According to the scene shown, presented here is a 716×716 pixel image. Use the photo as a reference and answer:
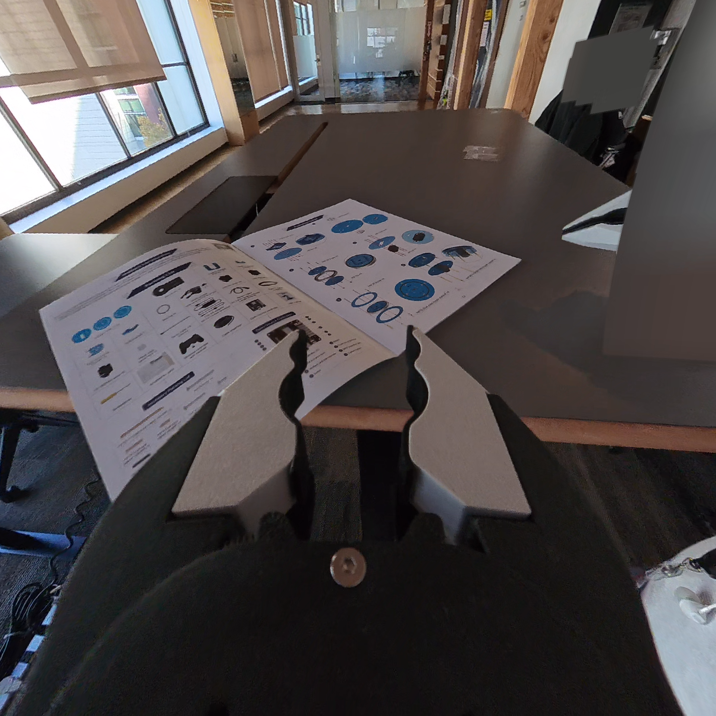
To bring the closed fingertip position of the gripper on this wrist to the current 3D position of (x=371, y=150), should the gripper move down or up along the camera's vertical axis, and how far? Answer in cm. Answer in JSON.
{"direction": "up", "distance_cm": 46.2}

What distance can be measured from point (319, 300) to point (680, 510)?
166.8 cm

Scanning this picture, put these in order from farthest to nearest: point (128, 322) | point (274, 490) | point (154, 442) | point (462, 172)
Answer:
point (462, 172) → point (128, 322) → point (154, 442) → point (274, 490)

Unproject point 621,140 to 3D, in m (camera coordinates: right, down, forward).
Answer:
(2.154, -1.782, 2.455)

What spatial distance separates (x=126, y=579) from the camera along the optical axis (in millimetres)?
52

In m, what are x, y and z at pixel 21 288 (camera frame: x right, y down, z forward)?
(-1.246, -0.258, 1.113)

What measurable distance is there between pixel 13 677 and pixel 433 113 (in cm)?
218.4

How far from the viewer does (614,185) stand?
0.487 metres

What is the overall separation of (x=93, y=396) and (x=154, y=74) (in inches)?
235.46

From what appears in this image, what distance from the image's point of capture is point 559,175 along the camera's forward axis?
0.530 metres

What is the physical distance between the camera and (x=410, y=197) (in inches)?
18.97

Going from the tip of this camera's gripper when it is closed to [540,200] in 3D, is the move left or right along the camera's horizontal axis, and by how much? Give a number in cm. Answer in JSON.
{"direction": "right", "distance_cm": 27.8}

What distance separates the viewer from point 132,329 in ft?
0.859

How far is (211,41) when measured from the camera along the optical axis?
475.8 cm

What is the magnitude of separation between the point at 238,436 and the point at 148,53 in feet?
20.333

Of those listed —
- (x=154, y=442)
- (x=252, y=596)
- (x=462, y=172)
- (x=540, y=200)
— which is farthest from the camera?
(x=462, y=172)

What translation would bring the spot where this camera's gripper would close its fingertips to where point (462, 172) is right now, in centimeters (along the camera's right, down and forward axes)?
(19.6, -33.3, 40.9)

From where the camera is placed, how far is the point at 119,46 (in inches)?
138.72

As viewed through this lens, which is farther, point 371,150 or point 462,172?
point 371,150

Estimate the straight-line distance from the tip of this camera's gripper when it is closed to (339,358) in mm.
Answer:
78

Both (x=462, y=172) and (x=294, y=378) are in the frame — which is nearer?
(x=294, y=378)

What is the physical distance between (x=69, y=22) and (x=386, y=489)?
17.071 feet

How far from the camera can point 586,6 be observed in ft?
11.385

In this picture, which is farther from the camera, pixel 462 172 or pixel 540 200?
pixel 462 172

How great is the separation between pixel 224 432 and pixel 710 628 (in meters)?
0.420

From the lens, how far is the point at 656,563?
1.046 m

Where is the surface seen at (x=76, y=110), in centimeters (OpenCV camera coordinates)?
(-303.9, -266.5, 324.0)
